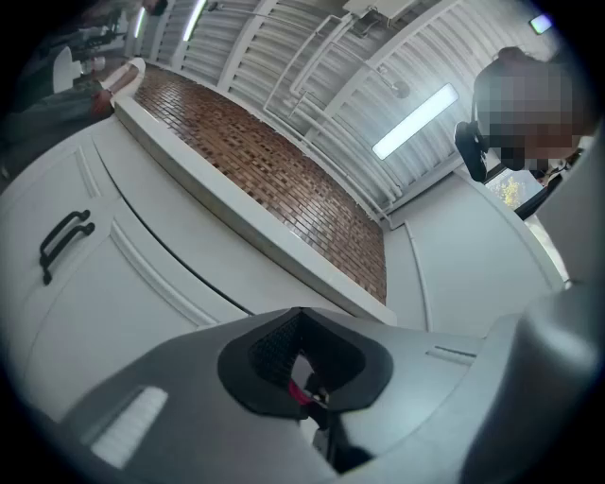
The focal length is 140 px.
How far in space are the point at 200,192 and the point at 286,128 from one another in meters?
2.02

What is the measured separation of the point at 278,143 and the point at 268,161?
0.49 m

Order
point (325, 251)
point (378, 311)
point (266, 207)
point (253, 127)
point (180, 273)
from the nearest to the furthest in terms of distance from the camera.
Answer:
1. point (180, 273)
2. point (378, 311)
3. point (266, 207)
4. point (325, 251)
5. point (253, 127)

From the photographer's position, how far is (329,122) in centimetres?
155.7

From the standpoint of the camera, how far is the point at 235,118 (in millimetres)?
1253

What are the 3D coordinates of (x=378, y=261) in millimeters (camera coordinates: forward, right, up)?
(1508, 860, -247)

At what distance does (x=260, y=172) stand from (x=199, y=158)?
3.096ft

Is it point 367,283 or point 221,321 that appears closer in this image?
point 221,321

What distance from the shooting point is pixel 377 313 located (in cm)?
28.0

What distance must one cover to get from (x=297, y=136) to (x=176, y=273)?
2.09 metres

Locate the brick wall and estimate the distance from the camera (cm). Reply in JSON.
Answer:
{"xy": [283, 179], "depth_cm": 117.6}

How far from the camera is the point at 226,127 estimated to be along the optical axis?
1082mm

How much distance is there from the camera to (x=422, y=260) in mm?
1229

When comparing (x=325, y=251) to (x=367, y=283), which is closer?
(x=325, y=251)

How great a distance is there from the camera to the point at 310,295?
256mm

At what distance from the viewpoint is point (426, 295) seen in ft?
3.17

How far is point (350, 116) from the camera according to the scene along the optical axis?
154.4cm

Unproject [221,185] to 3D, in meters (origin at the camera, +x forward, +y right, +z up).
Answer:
(0.204, -0.131, 0.087)
